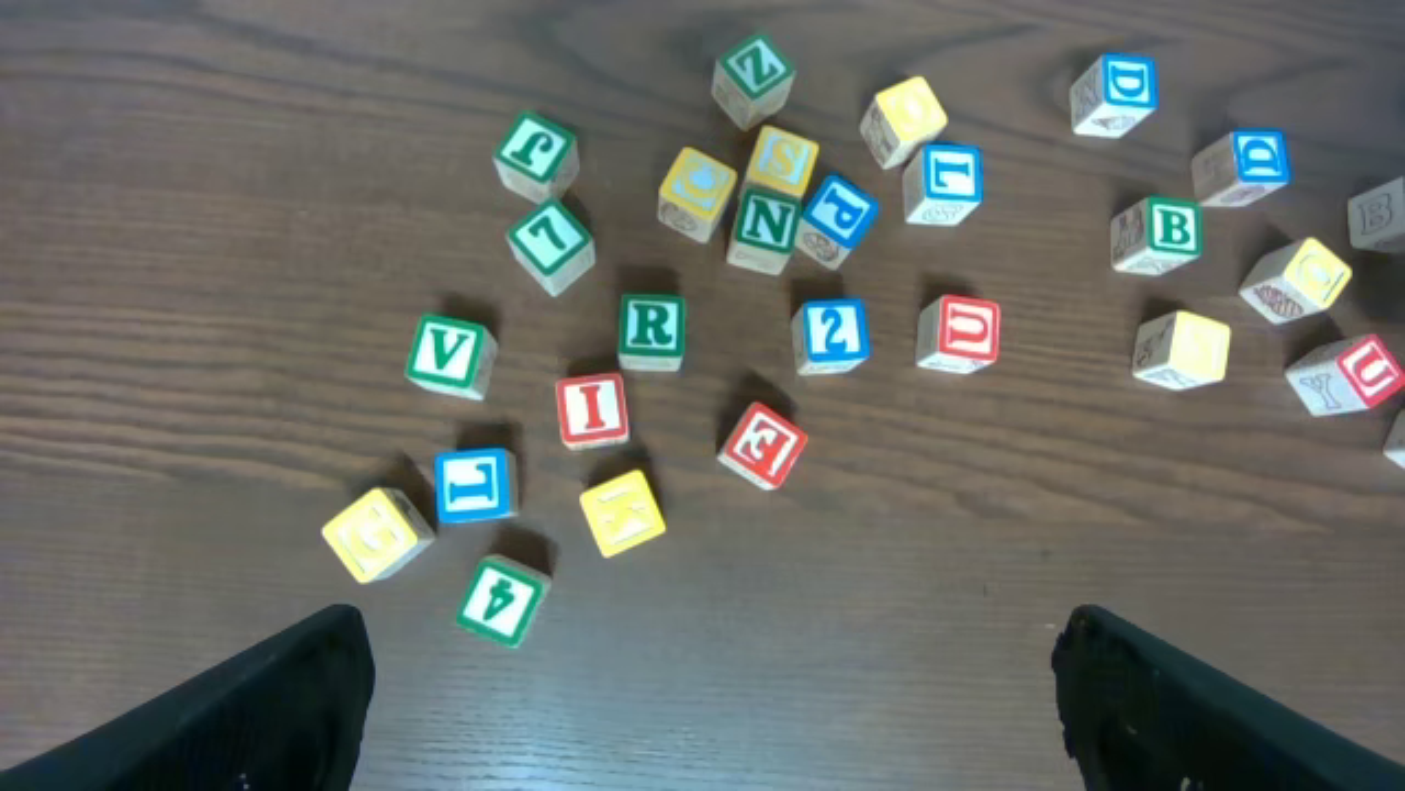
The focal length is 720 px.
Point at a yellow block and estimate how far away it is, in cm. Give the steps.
Pixel: (622, 508)
Edges: (608, 481), (636, 546)
Apparent size = √((636 − 608)² + (546 − 481)²) = 71 px
Real size ≈ 3.1 cm
Depth = focal length × real size / apparent size = 720 × 3.1 / 71 = 31.4 cm
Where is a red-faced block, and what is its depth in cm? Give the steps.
Pixel: (762, 447)
Edges: (745, 478), (781, 418)
Apparent size = √((781 − 745)² + (478 − 418)²) = 70 px
Real size ≈ 3.2 cm
Depth = focal length × real size / apparent size = 720 × 3.2 / 70 = 32.9 cm
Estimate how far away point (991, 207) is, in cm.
39.1
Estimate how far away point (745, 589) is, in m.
0.344
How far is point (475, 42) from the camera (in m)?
0.379
